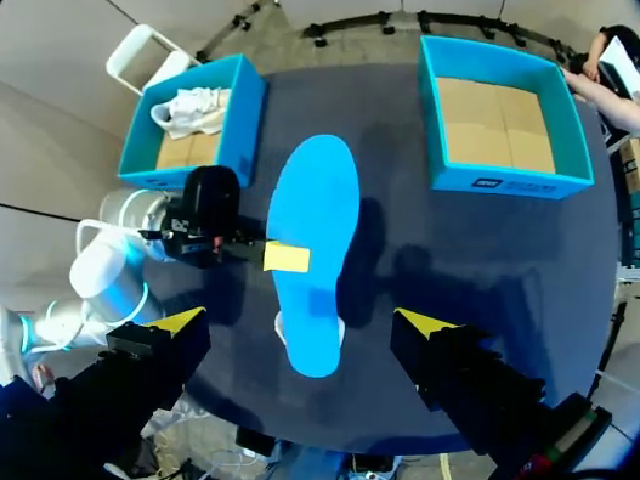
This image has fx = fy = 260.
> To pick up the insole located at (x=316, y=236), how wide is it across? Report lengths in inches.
2.7in
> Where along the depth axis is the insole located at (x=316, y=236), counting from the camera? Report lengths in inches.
9.2in
